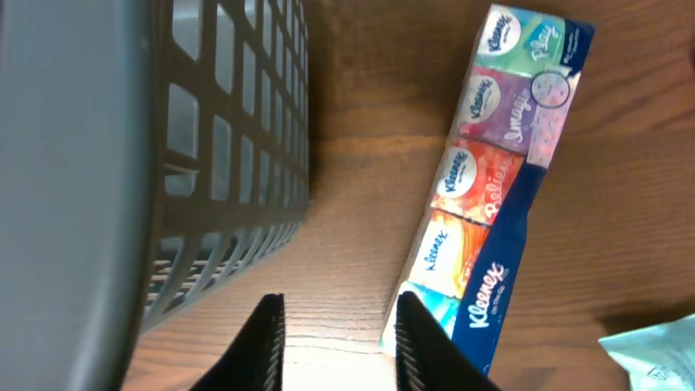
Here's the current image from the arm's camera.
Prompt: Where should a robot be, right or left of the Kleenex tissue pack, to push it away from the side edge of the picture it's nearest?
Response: Right

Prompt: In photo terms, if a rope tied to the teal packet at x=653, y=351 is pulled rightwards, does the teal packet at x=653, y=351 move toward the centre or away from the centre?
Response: Away from the centre

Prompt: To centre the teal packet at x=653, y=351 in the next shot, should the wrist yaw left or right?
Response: Right

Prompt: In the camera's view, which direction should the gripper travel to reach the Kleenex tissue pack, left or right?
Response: Right

